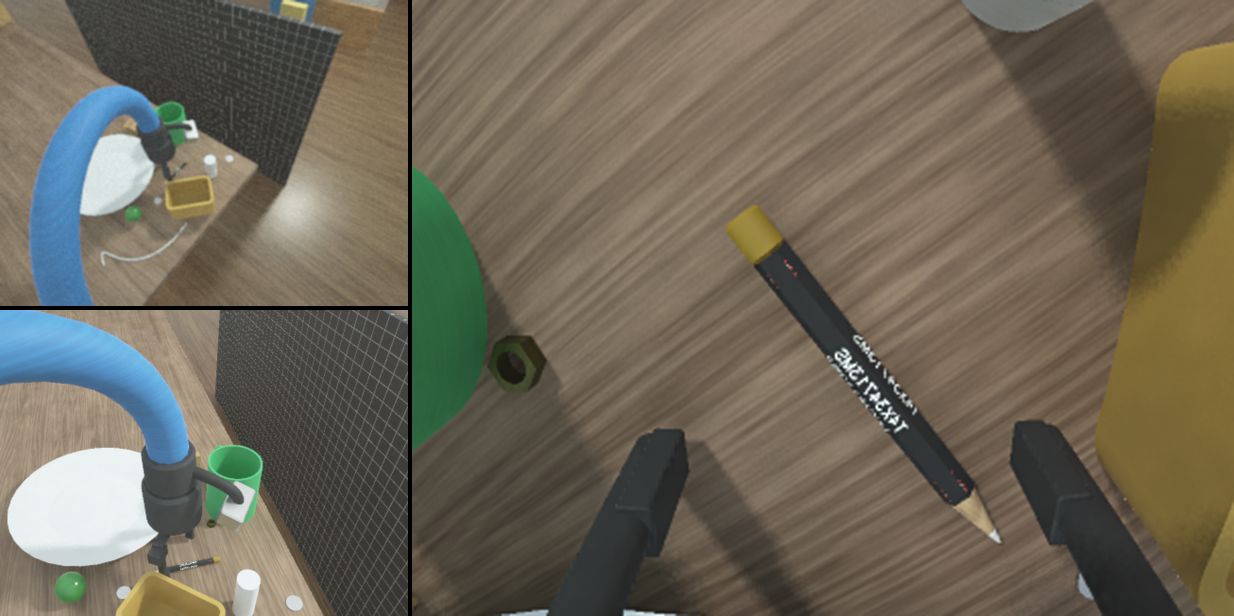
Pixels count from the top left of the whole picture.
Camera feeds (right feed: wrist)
vertical distance from gripper axis to the nut at pixel (506,366) (tool frame)? Reply in plain English. Estimate: 0.018 meters up.
The nut at pixel (506,366), left or right of the fingertips, and how much? Reply in plain English. About 0.089 meters to the left.
How far forward along the gripper's pointing direction does the nut at pixel (506,366) sit relative to the gripper's fingertips? Reply in plain English. 0.006 meters or so.
